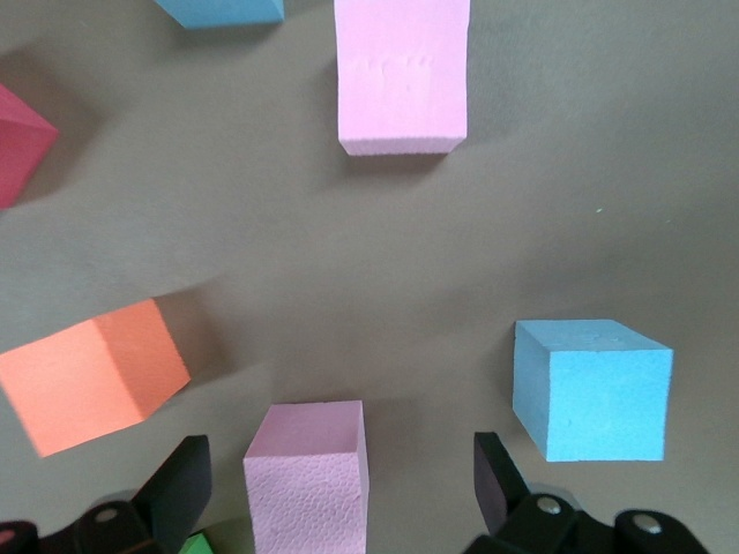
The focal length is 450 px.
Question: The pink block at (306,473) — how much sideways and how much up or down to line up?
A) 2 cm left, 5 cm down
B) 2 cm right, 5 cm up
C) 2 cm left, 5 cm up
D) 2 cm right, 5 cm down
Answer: A) 2 cm left, 5 cm down

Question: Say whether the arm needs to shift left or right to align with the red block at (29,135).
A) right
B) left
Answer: B) left

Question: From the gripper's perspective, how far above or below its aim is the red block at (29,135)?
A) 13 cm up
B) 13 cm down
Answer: A) 13 cm up

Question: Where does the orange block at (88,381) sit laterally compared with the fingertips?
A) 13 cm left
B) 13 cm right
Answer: A) 13 cm left

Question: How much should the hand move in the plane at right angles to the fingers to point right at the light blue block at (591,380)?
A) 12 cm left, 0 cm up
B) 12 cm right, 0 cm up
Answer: B) 12 cm right, 0 cm up

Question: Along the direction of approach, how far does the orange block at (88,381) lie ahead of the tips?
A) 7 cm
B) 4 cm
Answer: A) 7 cm

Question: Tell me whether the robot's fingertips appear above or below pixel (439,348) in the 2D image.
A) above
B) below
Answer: B) below

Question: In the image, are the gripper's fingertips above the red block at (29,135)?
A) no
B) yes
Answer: A) no

